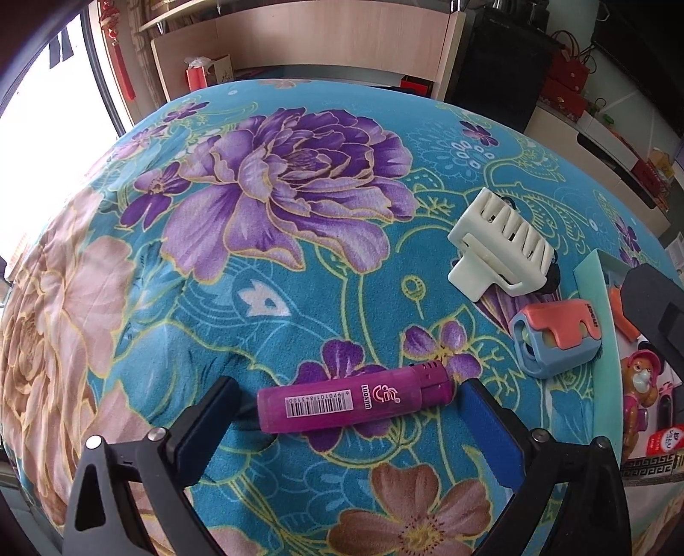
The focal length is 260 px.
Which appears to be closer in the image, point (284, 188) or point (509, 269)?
point (509, 269)

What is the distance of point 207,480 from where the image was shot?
0.08 m

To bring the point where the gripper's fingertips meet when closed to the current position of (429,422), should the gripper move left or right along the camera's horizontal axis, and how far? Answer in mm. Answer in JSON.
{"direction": "right", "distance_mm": 37}

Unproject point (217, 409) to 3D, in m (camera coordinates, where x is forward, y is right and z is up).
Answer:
(0.084, -0.049, -0.041)

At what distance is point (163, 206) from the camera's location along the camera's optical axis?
151mm

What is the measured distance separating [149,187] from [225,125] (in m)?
0.10

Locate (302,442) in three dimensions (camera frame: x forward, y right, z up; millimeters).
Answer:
(97, -19, -58)

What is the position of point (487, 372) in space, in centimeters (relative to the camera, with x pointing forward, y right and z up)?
(11.5, 7.0, -3.5)

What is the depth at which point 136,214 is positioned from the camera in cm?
14.7

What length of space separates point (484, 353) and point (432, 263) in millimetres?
57

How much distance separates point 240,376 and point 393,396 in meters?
0.07

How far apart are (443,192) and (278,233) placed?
0.12 m

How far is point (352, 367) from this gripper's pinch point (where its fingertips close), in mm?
19

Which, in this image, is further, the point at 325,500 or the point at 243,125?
the point at 243,125

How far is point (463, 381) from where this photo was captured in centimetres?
11.2

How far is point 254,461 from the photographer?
0.09m

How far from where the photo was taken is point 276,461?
0.09 m

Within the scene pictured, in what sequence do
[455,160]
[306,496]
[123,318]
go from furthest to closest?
[455,160], [123,318], [306,496]

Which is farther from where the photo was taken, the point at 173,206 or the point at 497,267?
the point at 173,206

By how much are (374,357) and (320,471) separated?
5.6cm

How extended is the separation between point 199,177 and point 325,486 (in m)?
0.22

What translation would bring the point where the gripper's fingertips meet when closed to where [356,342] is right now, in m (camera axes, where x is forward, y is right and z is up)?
(-0.013, 0.005, 0.016)

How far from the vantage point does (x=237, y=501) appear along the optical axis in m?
0.08

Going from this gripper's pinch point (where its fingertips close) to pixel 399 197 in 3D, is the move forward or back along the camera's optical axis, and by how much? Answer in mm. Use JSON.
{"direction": "forward", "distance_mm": 31}

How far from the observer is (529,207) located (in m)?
0.17

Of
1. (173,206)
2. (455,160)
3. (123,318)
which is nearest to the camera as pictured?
(123,318)

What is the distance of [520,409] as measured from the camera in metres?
0.11
